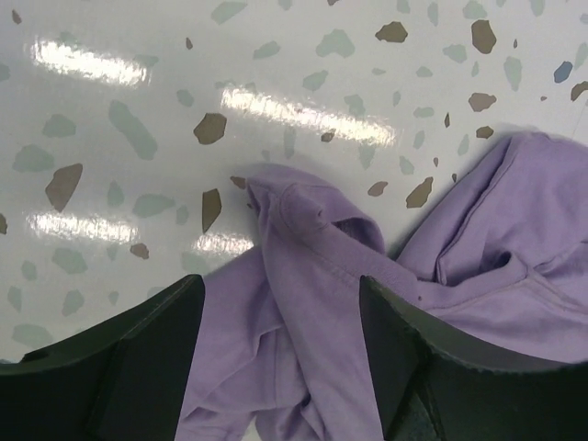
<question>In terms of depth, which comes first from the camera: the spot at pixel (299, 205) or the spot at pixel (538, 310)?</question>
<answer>Comparing the spot at pixel (299, 205) and the spot at pixel (538, 310), the smaller distance from the camera belongs to the spot at pixel (299, 205).</answer>
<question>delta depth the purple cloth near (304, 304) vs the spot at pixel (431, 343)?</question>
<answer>The distance from the camera to the purple cloth near (304, 304) minus the distance to the spot at pixel (431, 343) comes out to 11.7 centimeters.</answer>
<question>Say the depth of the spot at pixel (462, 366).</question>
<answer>The z-distance from the camera to the spot at pixel (462, 366) is 6.0 centimeters.</answer>
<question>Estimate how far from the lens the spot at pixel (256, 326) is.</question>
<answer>The z-distance from the camera to the spot at pixel (256, 326) is 21.5 centimeters.</answer>
